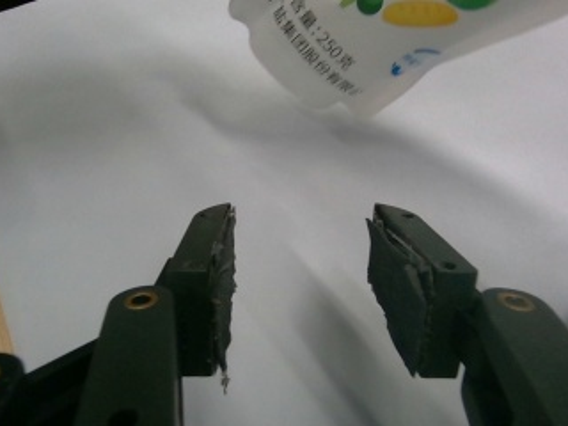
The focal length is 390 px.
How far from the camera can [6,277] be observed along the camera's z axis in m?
0.152

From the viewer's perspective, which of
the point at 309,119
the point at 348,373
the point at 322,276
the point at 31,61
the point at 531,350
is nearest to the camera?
the point at 531,350

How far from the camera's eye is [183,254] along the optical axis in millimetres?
79

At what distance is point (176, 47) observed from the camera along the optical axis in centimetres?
24.5

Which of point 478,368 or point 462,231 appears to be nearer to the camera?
point 478,368

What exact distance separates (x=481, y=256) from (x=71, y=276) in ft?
0.518

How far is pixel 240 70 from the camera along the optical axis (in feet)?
0.738

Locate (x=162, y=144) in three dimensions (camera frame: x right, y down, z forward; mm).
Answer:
(-62, -35, 192)

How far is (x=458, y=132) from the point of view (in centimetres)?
18.1

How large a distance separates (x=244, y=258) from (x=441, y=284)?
0.091m

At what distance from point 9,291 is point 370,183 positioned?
0.506 feet

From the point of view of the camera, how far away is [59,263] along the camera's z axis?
15.4cm

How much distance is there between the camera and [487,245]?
5.74 inches

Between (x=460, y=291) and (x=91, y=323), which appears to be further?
(x=91, y=323)

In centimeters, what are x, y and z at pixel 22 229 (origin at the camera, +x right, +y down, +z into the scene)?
(-11.7, 0.8, 16.6)

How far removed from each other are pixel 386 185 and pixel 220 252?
102 mm

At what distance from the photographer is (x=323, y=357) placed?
12.6 centimetres
